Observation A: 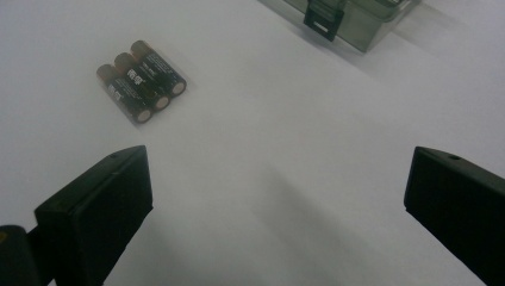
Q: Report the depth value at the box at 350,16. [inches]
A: 6.7 inches.
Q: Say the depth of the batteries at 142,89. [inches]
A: 6.6 inches.
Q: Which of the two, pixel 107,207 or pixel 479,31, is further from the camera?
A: Pixel 479,31.
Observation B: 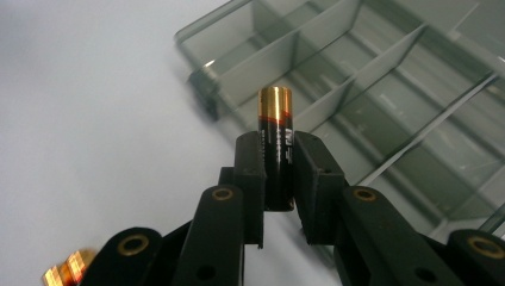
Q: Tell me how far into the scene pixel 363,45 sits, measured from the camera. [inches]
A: 8.1 inches.
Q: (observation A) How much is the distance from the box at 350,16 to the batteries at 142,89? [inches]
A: 5.7 inches.
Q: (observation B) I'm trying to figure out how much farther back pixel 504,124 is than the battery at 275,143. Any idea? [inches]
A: 3.0 inches.
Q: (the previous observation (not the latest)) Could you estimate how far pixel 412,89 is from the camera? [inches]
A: 7.0 inches.
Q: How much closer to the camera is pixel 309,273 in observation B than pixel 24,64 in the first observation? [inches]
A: 1.8 inches.
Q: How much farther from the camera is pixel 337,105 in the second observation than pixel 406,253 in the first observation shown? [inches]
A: 1.3 inches.
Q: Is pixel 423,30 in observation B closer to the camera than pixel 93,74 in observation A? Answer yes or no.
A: Yes.
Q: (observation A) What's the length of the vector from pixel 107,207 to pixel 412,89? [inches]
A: 7.5 inches.
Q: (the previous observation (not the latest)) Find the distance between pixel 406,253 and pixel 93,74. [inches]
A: 9.3 inches.
